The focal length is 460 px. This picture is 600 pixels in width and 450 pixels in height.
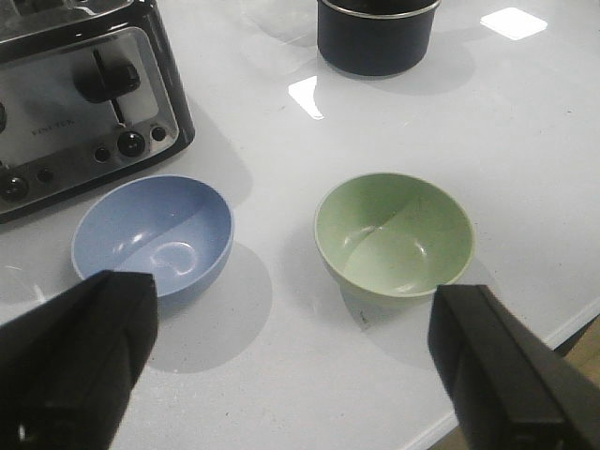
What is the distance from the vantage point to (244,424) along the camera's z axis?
0.343 m

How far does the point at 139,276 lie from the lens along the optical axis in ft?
0.340

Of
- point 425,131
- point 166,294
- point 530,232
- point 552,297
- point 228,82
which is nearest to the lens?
point 166,294

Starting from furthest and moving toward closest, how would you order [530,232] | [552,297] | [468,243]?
[530,232] > [552,297] > [468,243]

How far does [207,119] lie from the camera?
58.3 centimetres

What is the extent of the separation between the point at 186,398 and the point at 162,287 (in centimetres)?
10.5

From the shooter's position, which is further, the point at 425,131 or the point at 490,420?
the point at 425,131

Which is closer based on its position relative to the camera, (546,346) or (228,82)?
(546,346)

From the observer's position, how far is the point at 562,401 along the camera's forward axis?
71mm

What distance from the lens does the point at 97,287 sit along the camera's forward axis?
97 millimetres

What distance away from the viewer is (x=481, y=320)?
0.303ft

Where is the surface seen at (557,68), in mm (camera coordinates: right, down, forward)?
(358, -189, 646)

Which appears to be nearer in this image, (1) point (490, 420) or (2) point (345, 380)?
(1) point (490, 420)

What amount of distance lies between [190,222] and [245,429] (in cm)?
19.7

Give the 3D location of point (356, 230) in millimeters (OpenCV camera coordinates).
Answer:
(54, 25, 442)

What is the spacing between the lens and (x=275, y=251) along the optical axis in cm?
44.4

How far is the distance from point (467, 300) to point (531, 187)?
1.487ft

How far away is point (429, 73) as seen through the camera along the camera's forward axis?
2.110ft

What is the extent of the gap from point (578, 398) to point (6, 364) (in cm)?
8.8

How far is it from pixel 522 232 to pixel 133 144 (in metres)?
0.403

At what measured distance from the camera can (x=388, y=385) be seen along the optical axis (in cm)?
36.0

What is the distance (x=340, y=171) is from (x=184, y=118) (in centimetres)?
18.1

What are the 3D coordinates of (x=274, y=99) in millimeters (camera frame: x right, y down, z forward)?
(-35, -138, 609)
